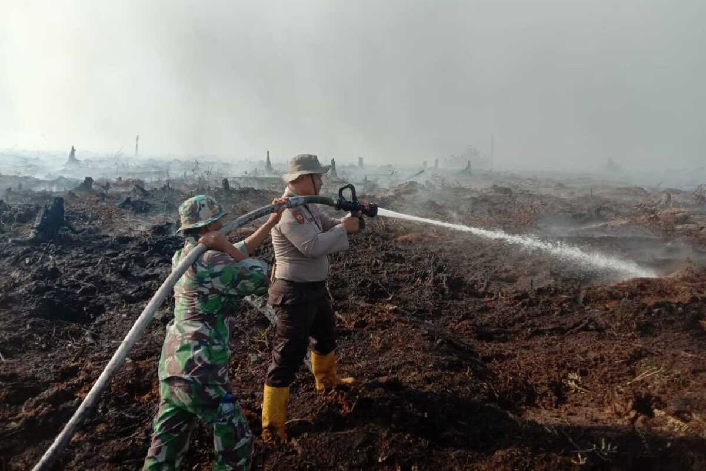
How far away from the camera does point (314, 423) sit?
10.3 feet

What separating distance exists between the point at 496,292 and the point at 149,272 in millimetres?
6079

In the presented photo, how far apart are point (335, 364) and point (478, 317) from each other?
278cm

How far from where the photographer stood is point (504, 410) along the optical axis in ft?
11.1

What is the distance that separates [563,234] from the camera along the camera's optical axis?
10.6m

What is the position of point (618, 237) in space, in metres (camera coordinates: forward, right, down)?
(9.48, 6.12, 0.05)

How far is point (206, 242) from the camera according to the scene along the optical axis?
238cm

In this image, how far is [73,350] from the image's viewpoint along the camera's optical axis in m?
4.74

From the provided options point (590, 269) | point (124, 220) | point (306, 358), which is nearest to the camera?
point (306, 358)

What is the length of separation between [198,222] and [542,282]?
6.13 metres

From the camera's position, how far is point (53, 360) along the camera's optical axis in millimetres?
4484

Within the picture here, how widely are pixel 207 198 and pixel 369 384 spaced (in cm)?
207

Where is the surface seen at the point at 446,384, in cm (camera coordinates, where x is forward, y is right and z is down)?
(358, 82, 130)

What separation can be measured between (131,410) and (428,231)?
27.1 ft

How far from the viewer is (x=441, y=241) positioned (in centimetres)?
973

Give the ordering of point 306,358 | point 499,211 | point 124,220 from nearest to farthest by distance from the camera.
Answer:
point 306,358 → point 124,220 → point 499,211

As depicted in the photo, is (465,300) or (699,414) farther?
(465,300)

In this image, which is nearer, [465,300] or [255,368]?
[255,368]

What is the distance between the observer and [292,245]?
314cm

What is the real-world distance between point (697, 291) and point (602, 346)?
2.27m

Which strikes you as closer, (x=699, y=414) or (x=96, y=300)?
(x=699, y=414)

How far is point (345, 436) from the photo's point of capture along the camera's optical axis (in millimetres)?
2959

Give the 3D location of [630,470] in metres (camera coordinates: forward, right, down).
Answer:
(2.69, 1.82, 1.53)
